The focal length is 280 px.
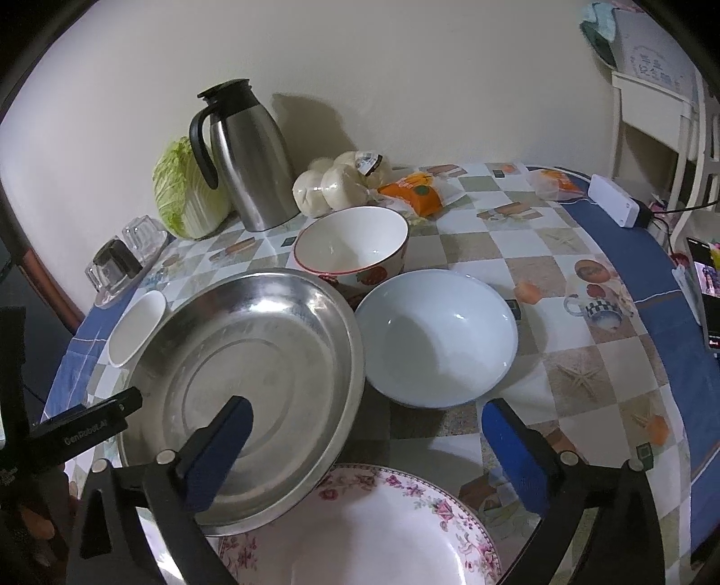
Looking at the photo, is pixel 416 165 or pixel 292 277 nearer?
pixel 292 277

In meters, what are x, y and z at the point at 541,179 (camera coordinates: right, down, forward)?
(0.287, -0.224, 0.341)

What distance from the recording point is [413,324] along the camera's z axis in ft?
0.73

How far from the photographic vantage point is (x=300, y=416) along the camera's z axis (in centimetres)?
18.3

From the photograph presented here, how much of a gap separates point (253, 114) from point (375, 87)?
0.734ft

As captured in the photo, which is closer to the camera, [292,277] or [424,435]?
[424,435]

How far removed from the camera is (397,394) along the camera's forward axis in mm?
160

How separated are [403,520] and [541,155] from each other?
65.0 centimetres

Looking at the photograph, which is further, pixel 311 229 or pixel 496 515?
pixel 311 229

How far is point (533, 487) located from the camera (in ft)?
0.20

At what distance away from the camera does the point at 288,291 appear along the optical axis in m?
0.24

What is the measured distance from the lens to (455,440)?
17.8 cm

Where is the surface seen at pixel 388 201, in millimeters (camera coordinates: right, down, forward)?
(37, -185, 415)

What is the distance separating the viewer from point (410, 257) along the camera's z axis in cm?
31.3

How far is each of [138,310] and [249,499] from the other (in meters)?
0.30

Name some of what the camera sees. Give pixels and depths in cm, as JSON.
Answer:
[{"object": "flowered plate", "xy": [405, 531], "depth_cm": 13.6}, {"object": "pale blue bowl", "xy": [437, 338], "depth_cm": 21.8}]

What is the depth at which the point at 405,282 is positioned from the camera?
0.22 m

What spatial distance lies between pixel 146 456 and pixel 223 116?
45.0cm
